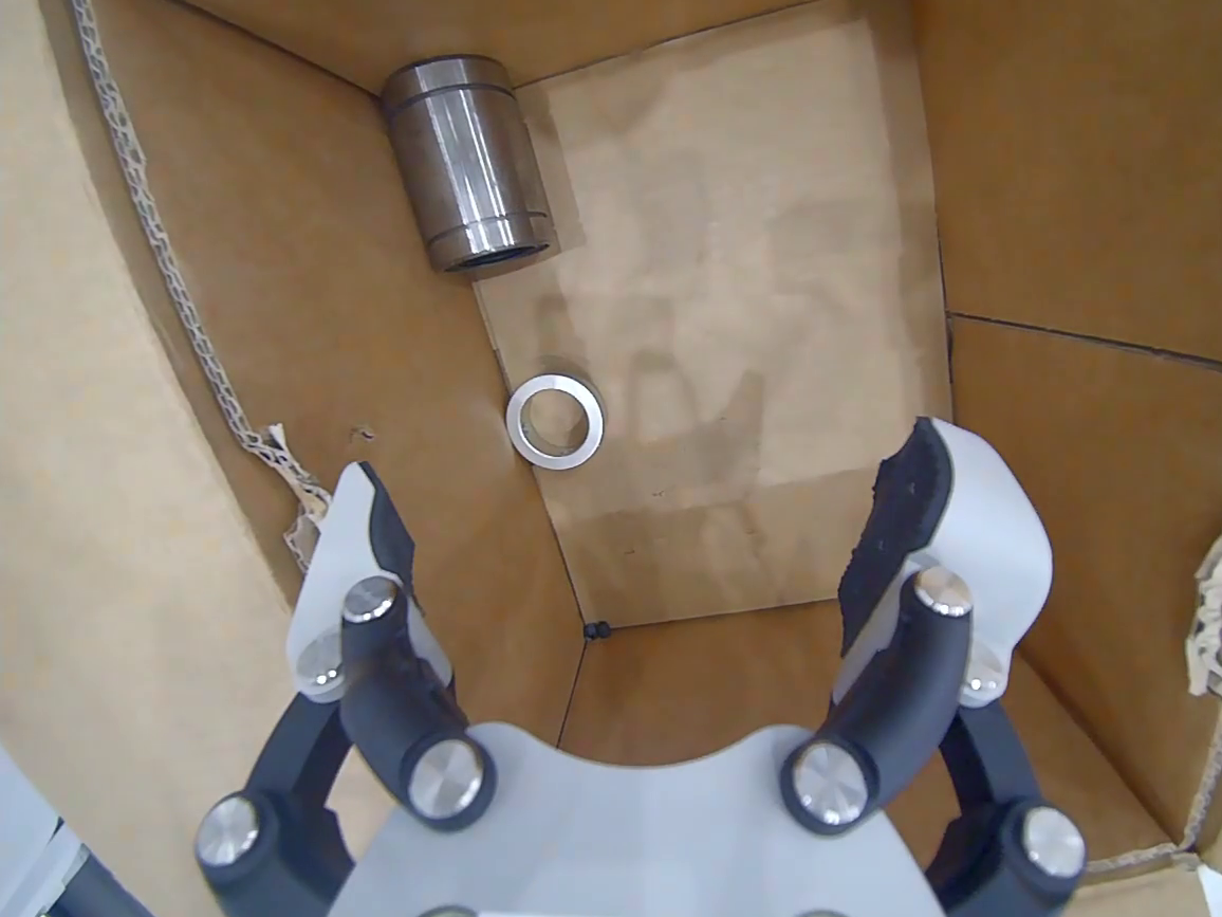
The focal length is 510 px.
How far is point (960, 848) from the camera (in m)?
0.064
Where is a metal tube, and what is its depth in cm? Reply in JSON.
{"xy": [467, 163], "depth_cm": 18.3}
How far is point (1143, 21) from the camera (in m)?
0.092
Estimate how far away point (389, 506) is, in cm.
10.5
